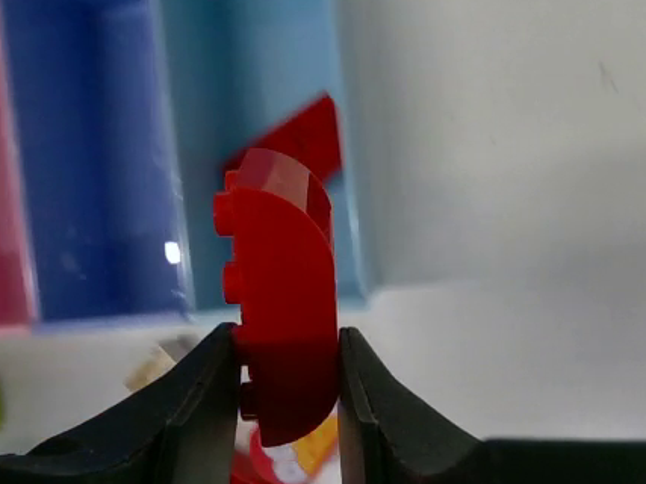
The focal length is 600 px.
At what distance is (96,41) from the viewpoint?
0.32 m

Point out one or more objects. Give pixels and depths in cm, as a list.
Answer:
- red curved brick (283,268): 12.3 cm

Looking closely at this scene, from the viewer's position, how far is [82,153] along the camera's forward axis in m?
0.31

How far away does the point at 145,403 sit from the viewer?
93 mm

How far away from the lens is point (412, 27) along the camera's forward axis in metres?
0.29

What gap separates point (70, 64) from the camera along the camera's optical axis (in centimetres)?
30.0

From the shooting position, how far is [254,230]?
0.12 meters

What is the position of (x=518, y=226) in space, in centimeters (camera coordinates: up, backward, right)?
(0.7, -28.7, 9.3)

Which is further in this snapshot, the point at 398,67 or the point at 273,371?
the point at 398,67

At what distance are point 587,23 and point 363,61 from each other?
0.10 meters

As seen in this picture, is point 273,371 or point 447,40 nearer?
point 273,371

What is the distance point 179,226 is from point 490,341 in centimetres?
15.9

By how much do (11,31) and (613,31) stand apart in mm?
272

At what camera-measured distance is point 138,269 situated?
32.2 centimetres

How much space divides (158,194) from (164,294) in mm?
54

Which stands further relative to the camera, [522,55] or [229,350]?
[522,55]

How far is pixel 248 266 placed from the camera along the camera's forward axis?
12.3 centimetres

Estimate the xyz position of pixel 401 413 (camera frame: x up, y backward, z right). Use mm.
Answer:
(-26, -89, 12)
